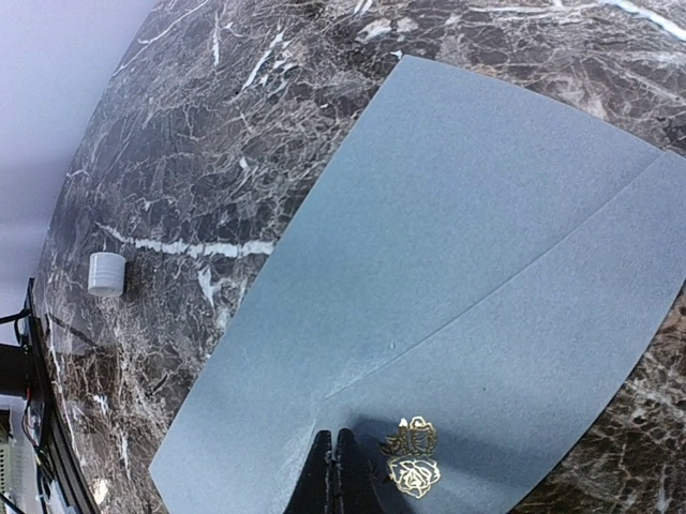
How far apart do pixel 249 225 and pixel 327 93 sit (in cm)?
6.2

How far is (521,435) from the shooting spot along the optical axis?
71 millimetres

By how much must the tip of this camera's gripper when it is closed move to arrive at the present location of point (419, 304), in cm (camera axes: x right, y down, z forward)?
(2.2, -4.0, 0.1)

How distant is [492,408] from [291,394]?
0.063 m

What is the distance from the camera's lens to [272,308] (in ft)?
0.411

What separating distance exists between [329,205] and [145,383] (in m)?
0.136

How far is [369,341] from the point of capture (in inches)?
3.96

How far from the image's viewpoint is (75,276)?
0.283 meters

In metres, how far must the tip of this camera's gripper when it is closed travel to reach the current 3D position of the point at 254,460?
0.040

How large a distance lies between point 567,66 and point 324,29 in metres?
0.113

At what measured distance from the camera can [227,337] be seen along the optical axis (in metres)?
0.136

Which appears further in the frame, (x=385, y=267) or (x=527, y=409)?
(x=385, y=267)

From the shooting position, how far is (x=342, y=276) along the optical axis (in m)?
0.112

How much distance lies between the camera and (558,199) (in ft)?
0.257

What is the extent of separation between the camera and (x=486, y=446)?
75 millimetres

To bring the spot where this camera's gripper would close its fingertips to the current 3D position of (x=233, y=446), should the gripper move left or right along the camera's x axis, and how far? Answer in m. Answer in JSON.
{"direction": "left", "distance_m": 0.038}

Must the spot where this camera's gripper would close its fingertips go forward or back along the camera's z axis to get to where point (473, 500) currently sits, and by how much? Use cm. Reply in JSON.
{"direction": "back", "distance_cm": 2.2}

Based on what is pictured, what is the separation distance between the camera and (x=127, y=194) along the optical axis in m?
0.240

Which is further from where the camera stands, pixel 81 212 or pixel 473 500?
pixel 81 212

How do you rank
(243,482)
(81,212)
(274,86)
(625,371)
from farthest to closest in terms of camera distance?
(81,212), (274,86), (243,482), (625,371)

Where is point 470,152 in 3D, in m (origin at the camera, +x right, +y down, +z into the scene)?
(0.039, -0.030, 0.096)

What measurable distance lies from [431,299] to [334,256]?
0.115 ft

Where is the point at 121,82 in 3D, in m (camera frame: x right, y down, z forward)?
(-0.264, -0.218, 0.371)

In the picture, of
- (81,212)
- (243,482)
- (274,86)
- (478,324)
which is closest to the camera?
(478,324)

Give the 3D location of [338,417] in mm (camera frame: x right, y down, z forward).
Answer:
(1, 46, 100)

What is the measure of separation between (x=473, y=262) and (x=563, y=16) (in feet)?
0.295

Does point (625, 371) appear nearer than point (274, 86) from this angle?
Yes
